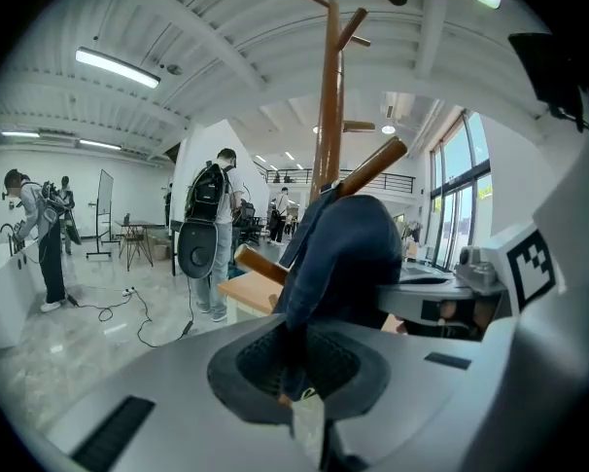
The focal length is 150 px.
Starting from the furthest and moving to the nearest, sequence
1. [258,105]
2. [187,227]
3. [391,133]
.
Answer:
[391,133] > [258,105] > [187,227]

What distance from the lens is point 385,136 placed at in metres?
4.747

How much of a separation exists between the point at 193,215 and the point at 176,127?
2.870 m

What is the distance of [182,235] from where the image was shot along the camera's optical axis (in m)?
1.064

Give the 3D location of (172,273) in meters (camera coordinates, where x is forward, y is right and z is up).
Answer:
(1.932, -1.986, -0.610)

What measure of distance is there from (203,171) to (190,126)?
234.5 centimetres

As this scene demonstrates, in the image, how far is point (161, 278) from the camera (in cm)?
177.1

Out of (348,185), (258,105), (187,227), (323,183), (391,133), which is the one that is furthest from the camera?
(391,133)

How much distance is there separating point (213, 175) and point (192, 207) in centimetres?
32.1

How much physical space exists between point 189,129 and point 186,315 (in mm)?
3233

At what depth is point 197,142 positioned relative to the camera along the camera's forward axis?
2.232 metres

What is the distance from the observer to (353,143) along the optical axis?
5423 millimetres

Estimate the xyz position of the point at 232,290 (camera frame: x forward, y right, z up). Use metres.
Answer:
(0.505, -0.231, -0.204)

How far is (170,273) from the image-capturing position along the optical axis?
78.45 inches

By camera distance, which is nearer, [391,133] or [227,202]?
[227,202]

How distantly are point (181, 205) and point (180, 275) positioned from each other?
1227 mm

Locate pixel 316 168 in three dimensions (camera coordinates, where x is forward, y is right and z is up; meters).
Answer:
(0.162, 0.026, 0.078)

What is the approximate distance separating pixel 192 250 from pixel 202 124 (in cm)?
265.0

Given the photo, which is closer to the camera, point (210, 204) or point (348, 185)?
point (348, 185)

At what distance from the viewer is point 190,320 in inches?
46.99

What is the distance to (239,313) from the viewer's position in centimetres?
50.9

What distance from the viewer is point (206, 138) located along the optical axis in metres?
2.434

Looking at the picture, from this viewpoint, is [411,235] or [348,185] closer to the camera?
[348,185]
